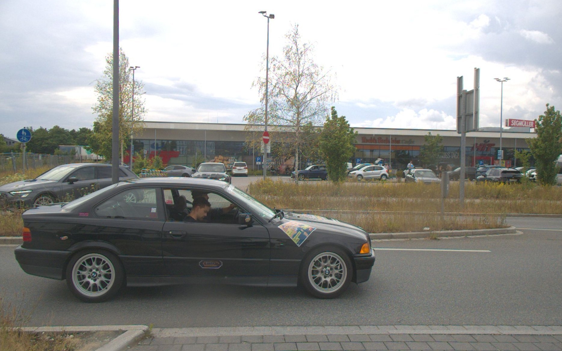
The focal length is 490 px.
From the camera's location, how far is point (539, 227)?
1263 centimetres

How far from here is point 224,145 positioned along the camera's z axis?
6889 cm

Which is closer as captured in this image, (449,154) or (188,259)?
(188,259)

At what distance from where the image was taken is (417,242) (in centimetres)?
964

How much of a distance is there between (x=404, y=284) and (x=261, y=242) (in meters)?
2.19

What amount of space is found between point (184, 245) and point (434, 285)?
331 cm

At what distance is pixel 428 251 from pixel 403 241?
1.04 metres

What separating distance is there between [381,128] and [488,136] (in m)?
16.2

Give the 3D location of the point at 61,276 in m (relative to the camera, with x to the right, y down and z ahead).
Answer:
(-2.47, 1.09, 5.51)

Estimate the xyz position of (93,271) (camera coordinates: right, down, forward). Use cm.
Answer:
(-217, 106, 567)

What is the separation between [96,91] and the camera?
23.9 m

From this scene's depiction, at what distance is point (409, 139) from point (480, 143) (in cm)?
1151

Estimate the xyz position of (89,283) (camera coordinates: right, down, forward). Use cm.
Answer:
(-217, 116, 554)

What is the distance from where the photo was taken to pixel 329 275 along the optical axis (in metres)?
5.76

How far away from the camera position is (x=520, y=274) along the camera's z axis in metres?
7.11

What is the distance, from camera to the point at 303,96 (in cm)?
2292

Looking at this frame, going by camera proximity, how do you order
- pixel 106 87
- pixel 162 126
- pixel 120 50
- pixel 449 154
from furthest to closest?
pixel 449 154 > pixel 162 126 > pixel 106 87 > pixel 120 50

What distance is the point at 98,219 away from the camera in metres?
6.39

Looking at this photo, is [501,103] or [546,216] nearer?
[546,216]

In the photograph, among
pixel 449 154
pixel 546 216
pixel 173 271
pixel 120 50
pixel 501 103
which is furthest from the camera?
pixel 449 154

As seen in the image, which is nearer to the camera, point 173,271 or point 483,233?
point 173,271

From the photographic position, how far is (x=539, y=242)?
32.6ft

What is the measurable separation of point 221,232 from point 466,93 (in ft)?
47.5
